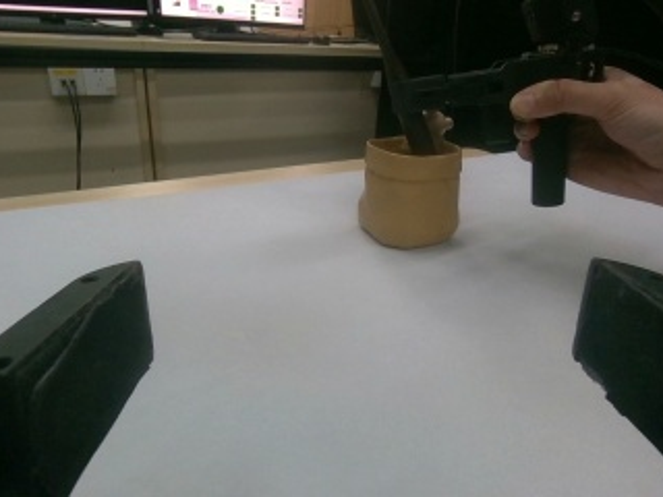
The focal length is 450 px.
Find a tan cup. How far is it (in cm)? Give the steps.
Pixel: (409, 218)
Edges: (366, 191), (459, 195)
Span in pixels = sqrt((459 - 366)**2 + (195 - 191)**2) = 93 px
Physical span ~ 7.4 cm
Depth = focal length * physical span / span in pixels = 450 * 7.4 / 93 = 35.8 cm
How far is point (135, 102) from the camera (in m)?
1.400
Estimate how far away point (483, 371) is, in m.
0.239
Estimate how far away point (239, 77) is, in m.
1.517
